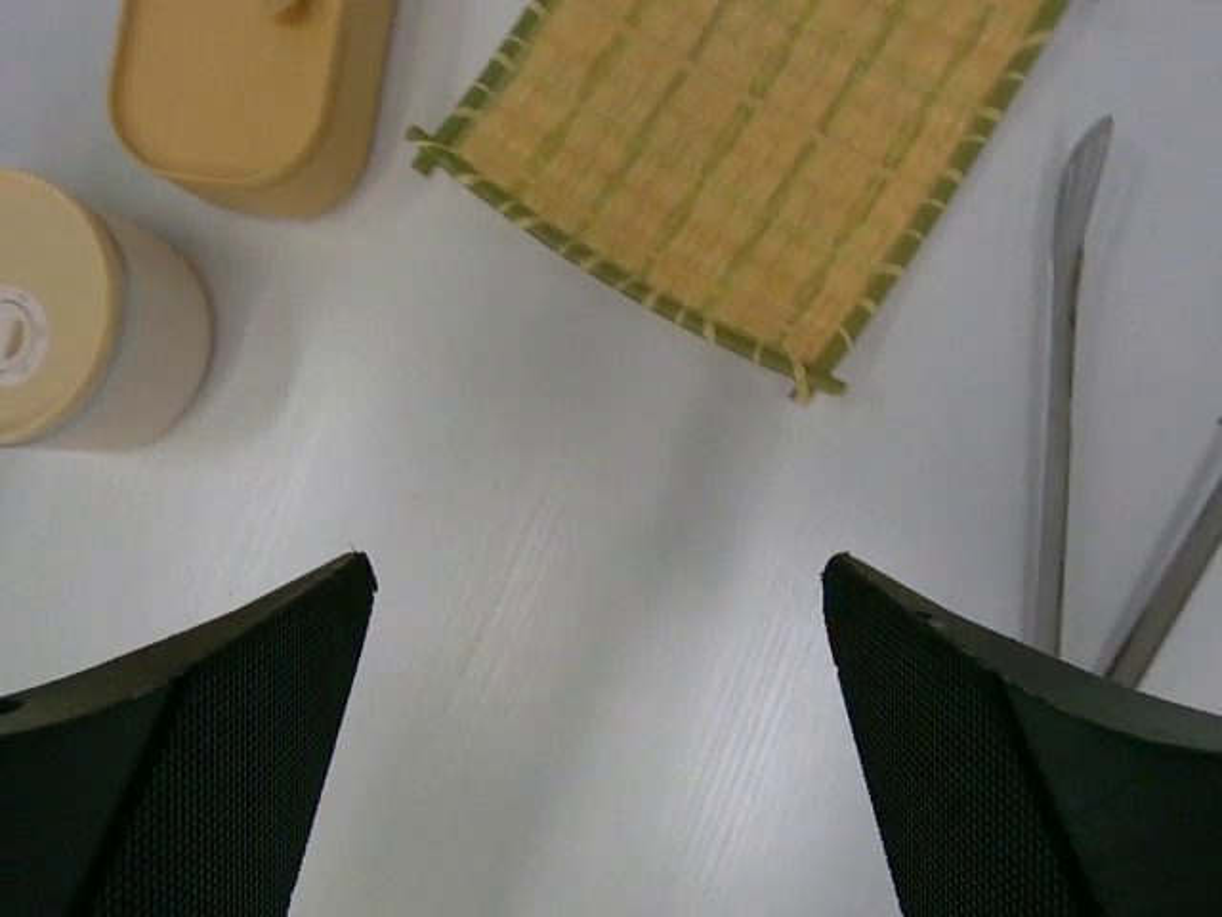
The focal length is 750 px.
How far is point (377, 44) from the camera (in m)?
0.349
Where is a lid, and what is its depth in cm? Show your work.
Pixel: (62, 276)
Endpoints: (61, 191), (61, 423)
Size in pixels = 423 - 191 = 232 px
Real size ≈ 9.5 cm
Distance = focal length × real size / size in pixels = 750 × 9.5 / 232 = 30.7 cm
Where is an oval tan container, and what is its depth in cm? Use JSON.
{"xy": [104, 306], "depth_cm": 30.0}
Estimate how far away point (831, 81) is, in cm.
33.6
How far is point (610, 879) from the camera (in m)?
0.335
